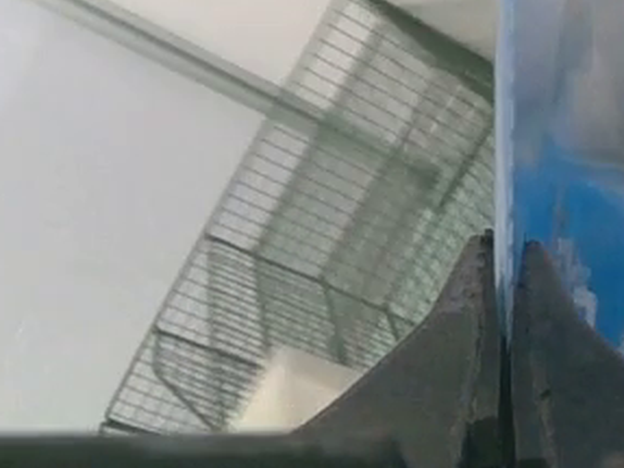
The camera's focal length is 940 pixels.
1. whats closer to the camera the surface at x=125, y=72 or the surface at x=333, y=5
The surface at x=333, y=5.
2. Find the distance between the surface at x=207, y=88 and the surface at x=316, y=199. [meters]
0.352 metres.
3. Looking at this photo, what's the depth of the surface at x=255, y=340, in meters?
0.784 metres.
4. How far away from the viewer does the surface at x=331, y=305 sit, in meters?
0.796 metres.
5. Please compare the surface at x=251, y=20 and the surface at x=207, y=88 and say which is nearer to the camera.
The surface at x=251, y=20.
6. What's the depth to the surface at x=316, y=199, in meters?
0.782 metres.
